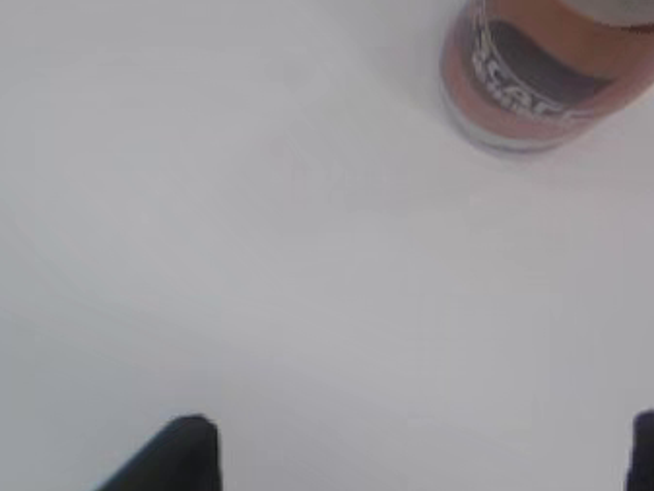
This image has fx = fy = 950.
Is point <119, 439> further away from the camera than the coffee located at <604, 14>?
Answer:
yes
Need to know the nearer one: point <612, 32> or point <105, 175>.
Answer:
point <612, 32>
Along the viewing direction, how far away is point <587, 195> in cm? Roughly is fine. Digits only.
Answer:
32
How far is point <323, 266> from where the picture was taken in cm? Roughly is fine. Digits only.
Answer:
31
I need to know: is point <132, 222> over 16 cm from the camera?
Answer:
yes
So how far away from us is point <410, 354> in this picture in cm? Roughly is fine. Digits only.
Answer:
31
